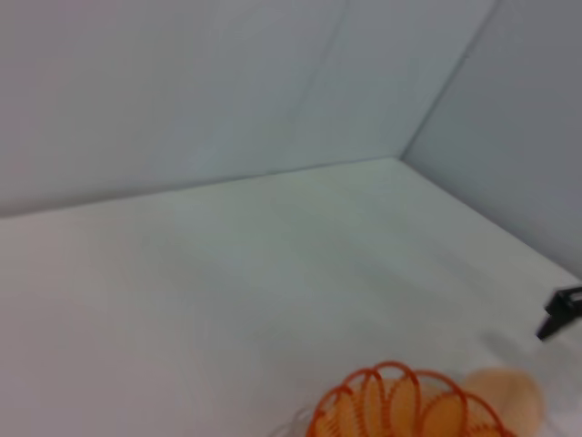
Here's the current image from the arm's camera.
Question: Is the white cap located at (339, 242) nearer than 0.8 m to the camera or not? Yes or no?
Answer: I can't spot any white cap.

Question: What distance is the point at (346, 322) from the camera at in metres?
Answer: 0.442 m.

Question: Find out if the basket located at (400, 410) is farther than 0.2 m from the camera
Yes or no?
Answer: Yes.

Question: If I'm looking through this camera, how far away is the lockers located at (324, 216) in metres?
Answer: I can't tell, because I don't see any lockers.

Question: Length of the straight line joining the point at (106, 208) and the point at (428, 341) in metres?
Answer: 0.286 m.

